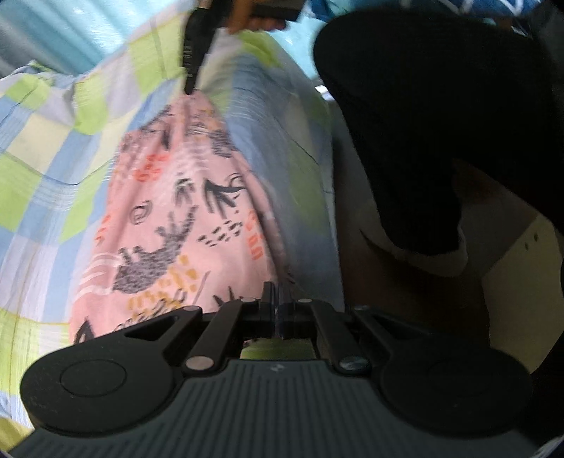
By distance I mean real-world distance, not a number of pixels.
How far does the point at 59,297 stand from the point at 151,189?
0.274 meters

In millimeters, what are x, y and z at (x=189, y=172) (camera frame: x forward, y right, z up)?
(298, -107, 71)

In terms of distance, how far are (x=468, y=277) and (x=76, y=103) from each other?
1.120 m

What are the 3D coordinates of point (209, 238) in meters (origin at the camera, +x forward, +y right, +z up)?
(0.240, -0.064, -0.005)

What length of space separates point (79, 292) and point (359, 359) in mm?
387

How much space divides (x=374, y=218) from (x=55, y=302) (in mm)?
706

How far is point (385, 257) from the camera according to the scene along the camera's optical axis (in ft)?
1.959

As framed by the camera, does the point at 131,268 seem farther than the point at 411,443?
Yes

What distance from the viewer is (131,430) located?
36 mm

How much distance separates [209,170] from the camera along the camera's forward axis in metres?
0.292

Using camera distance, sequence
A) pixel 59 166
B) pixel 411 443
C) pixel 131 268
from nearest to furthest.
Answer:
pixel 411 443, pixel 131 268, pixel 59 166

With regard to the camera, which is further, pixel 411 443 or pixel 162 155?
pixel 162 155

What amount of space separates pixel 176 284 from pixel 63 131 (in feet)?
2.260

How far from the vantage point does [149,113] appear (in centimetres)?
47.5

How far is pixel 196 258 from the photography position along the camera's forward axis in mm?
234

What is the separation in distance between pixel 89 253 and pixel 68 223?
7.52 inches

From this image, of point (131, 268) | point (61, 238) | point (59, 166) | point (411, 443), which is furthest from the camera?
point (59, 166)

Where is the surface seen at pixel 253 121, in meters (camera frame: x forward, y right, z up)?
(0.379, -0.040, 0.168)

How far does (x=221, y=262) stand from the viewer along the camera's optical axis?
224mm

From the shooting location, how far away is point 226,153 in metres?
0.313

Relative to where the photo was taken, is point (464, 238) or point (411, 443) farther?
point (464, 238)

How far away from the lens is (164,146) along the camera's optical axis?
1.153ft

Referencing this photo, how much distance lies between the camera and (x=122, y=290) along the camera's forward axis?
254 mm
